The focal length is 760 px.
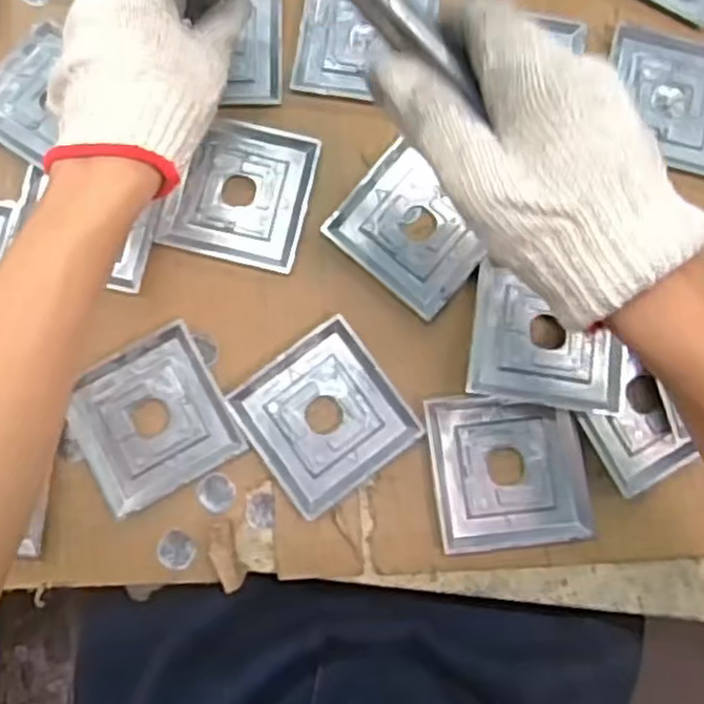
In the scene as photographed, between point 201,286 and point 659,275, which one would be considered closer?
point 659,275

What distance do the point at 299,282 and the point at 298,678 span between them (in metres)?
0.235

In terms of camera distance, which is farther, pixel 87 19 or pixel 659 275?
pixel 87 19

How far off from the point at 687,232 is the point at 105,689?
0.419 m

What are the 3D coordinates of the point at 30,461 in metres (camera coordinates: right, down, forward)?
(-0.139, 0.046, 0.330)

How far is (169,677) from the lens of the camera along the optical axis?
48.4 centimetres

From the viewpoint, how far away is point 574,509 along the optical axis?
18.74 inches

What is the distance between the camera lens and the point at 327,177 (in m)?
0.480

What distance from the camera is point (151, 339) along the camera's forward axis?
470 mm

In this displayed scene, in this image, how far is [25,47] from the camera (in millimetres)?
479

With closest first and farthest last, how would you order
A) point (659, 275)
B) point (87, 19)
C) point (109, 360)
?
1. point (659, 275)
2. point (87, 19)
3. point (109, 360)

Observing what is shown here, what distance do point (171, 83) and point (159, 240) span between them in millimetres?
126

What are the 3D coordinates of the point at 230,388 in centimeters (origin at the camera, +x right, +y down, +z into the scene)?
(-7.5, 2.1, 47.0)

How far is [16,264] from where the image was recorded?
1.107 feet

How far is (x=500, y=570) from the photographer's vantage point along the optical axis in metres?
0.480

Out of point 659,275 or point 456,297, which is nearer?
point 659,275

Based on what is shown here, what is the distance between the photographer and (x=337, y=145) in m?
0.481

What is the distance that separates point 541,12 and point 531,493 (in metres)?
0.311

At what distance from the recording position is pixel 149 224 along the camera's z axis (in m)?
0.474

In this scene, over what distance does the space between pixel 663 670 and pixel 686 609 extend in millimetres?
806

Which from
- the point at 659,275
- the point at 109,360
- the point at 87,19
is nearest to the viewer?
the point at 659,275

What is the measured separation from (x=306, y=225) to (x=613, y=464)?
0.763 ft

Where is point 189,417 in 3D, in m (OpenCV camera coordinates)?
(-0.100, 0.038, 0.471)
